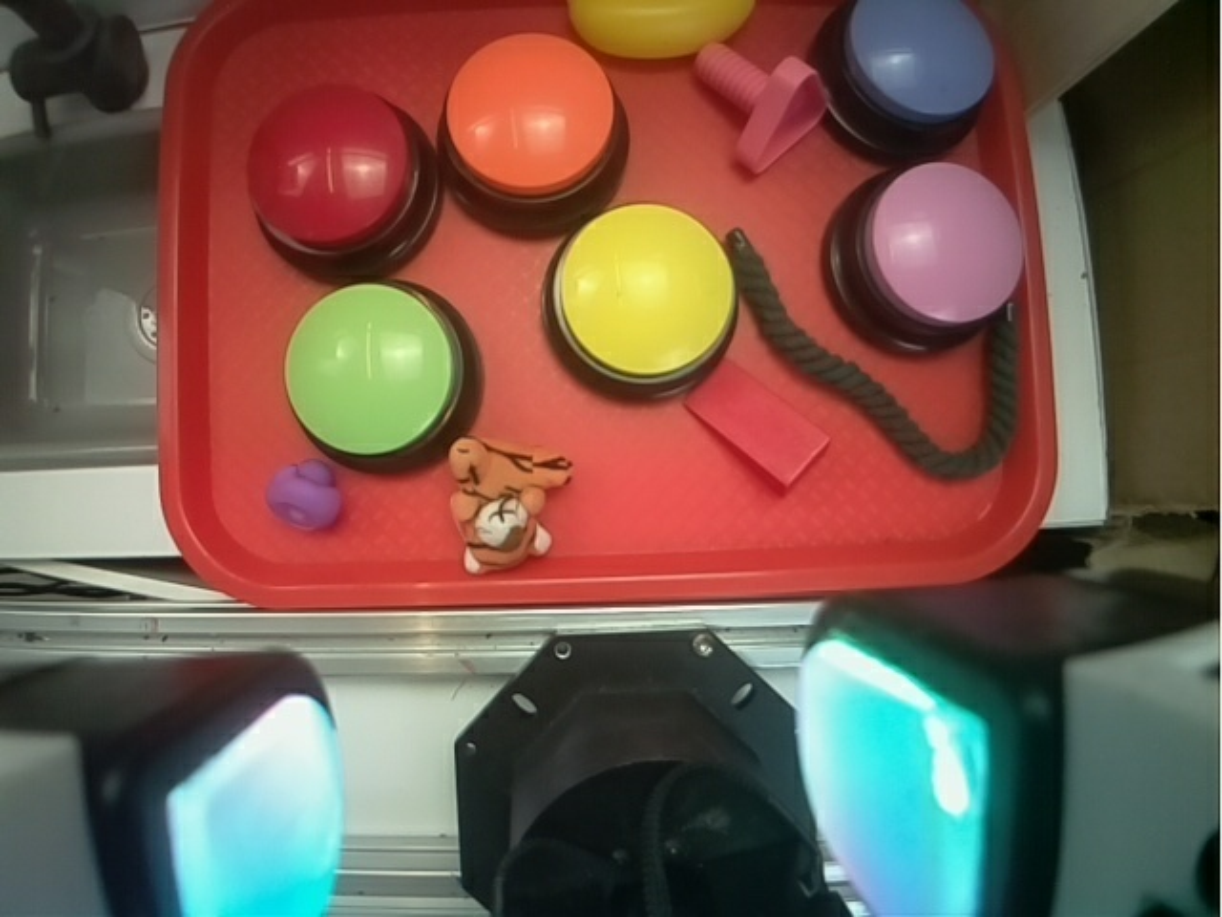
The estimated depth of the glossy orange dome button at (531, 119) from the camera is 261 millimetres.
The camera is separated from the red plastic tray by 280 millimetres.
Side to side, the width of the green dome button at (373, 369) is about 76 millimetres.
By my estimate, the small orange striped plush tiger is 257 millimetres from the camera.
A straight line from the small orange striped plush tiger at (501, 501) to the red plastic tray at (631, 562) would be 66 millimetres long.
